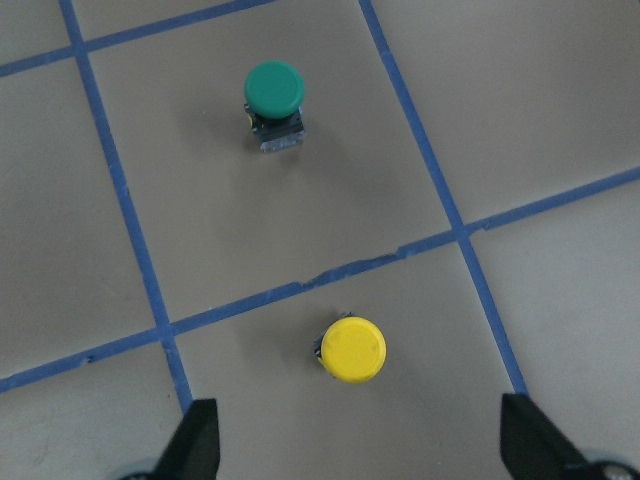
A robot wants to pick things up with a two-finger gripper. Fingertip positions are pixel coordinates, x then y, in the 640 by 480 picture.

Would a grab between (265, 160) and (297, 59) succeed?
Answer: Yes

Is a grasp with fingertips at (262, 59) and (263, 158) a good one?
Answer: Yes

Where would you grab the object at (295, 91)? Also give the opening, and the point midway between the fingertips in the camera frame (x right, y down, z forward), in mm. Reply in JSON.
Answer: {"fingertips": [[233, 112], [317, 103]], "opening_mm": 60, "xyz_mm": [-35, -91, 326]}

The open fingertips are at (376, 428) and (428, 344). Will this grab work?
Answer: No

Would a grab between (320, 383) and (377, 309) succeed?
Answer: Yes

